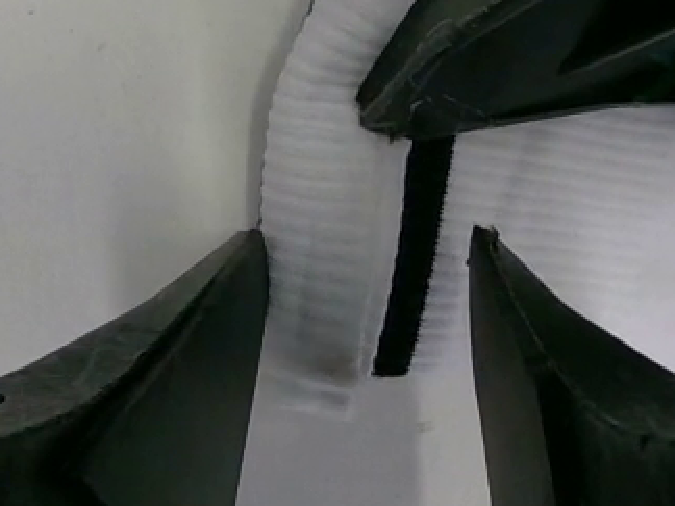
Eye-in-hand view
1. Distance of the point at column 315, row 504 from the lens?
7.4 inches
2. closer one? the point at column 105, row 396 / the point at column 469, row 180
the point at column 105, row 396
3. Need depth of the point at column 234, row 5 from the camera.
5.7 inches
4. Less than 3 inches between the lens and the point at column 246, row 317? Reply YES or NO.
NO
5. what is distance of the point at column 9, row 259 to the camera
6.1 inches
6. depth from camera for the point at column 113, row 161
6.0 inches
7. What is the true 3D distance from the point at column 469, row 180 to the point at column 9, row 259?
3.4 inches
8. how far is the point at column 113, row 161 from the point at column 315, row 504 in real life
3.4 inches
